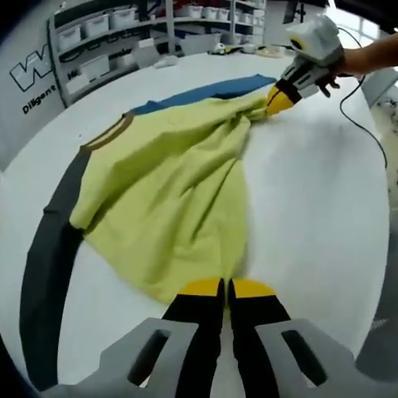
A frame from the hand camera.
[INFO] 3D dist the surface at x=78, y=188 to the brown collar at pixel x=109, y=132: 138 mm
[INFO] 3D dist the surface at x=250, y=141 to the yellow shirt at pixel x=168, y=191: 137 mm
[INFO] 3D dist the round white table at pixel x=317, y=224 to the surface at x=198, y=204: 122 mm
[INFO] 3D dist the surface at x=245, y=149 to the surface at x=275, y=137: 58 mm
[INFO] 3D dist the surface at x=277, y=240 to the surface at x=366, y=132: 371 mm
